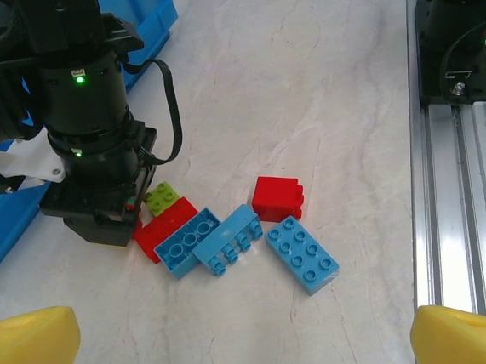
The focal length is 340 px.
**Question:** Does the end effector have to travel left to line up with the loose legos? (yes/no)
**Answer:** No

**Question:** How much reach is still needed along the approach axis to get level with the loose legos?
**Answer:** 162mm more.

